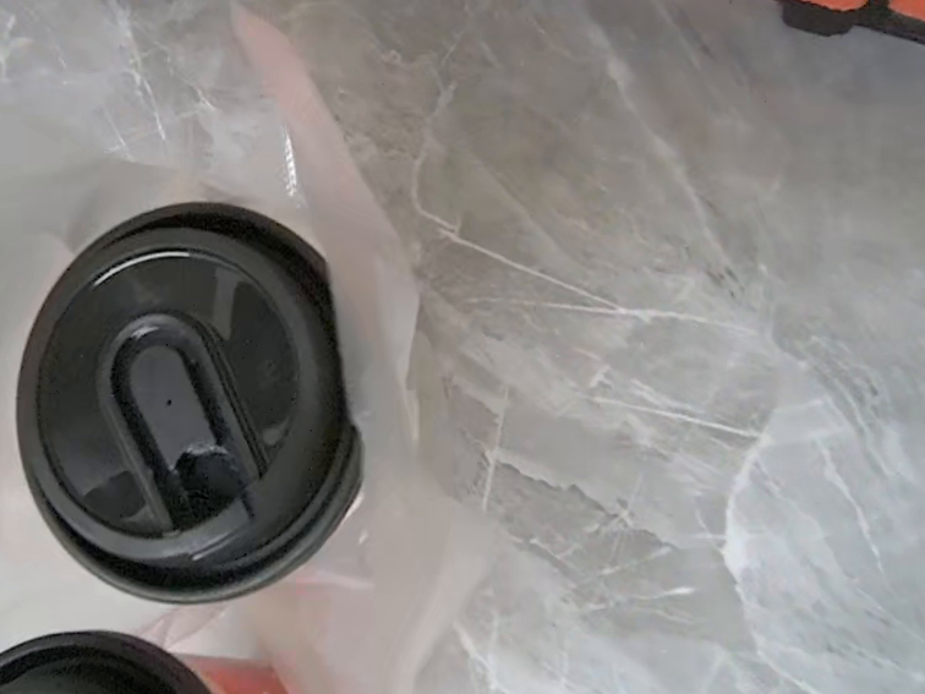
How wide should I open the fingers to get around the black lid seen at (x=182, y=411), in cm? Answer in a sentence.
The real width of the black lid seen at (x=182, y=411) is roughly 8.2 cm.

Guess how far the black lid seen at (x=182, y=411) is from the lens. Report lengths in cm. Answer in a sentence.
The black lid seen at (x=182, y=411) appears at a camera distance of 19.4 cm.

